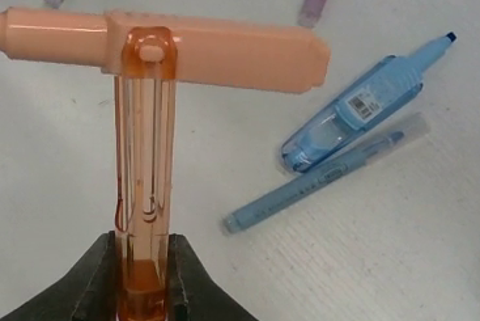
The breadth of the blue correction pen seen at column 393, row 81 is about 2.5 centimeters.
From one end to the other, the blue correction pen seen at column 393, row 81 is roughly 11.9 centimeters.
